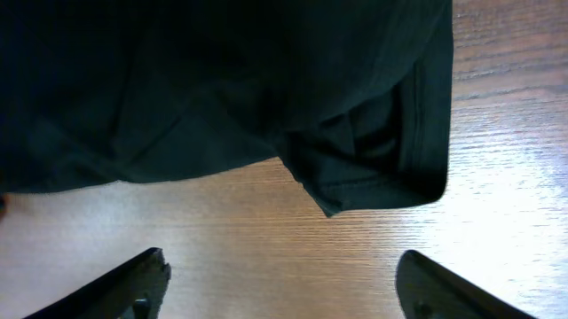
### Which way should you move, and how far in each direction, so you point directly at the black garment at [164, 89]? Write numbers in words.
Left: sixty-four millimetres and up: forty millimetres.

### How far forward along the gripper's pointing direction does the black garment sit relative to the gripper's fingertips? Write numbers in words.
Eighty-five millimetres.

